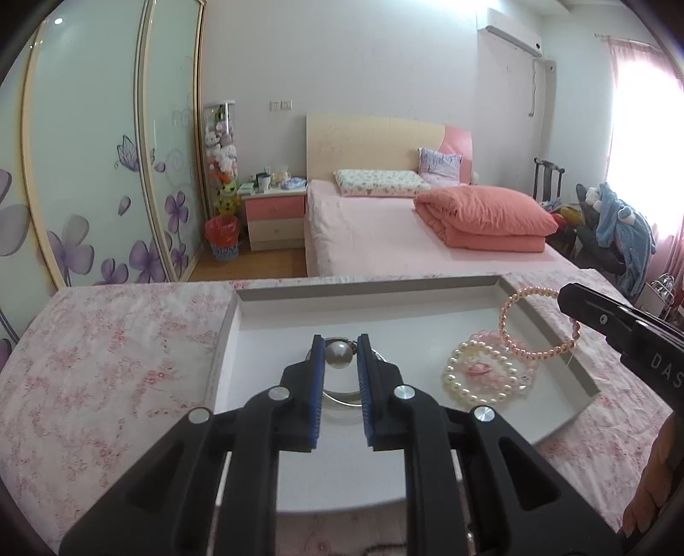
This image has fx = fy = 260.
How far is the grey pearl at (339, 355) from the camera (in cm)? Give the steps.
Actual span ≈ 1.4 cm
Edge pixels: (339, 340), (339, 368)
Span in the image = 368 - 340 = 28 px
Depth = focal length · actual span / span in the image = 260 · 1.4 / 28 = 13.0 cm
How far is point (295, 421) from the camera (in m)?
0.065
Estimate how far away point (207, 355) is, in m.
0.223
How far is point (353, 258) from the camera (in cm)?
102.1
